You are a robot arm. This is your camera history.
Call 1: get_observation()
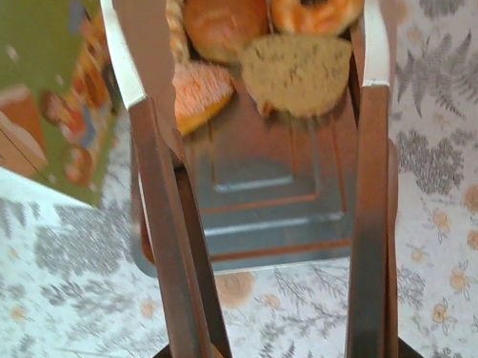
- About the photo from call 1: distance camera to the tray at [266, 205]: 14.8in
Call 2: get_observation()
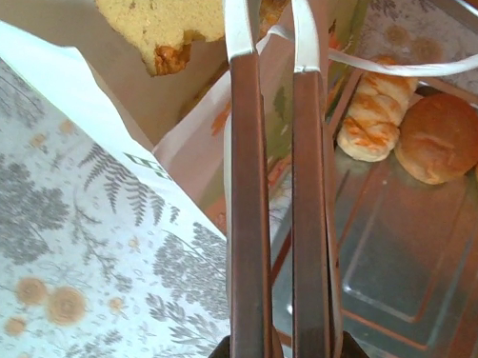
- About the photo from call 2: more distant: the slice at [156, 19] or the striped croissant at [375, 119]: The striped croissant
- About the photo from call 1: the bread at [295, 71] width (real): 4.3in
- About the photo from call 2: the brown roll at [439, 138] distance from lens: 14.6in
